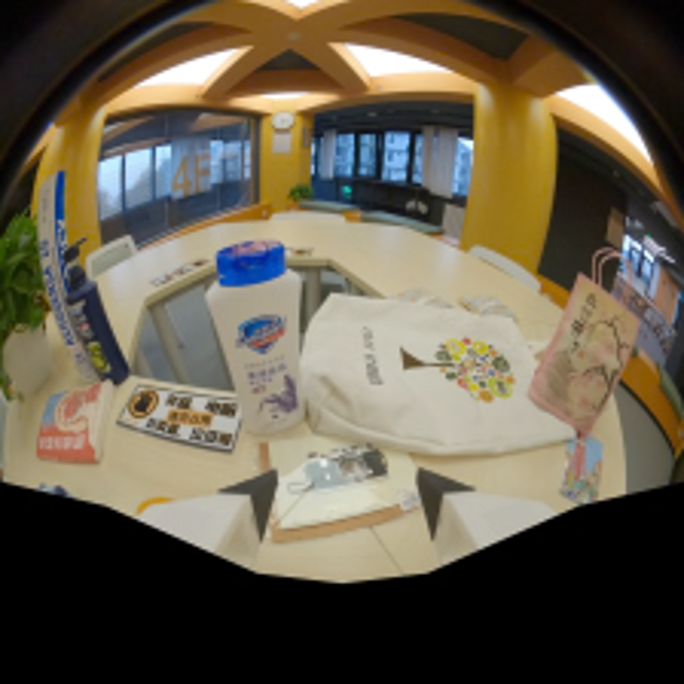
| straight-line distance the blue cap at (251, 264) to point (371, 206) | 5357 mm |
| lens-to-pale table at (413, 267) distance | 753 mm |
| camera depth of point (474, 309) | 533 mm |
| foreground pick, the black-and-white sign card at (181, 413) vs the blue cap at (251, 264) | the blue cap |
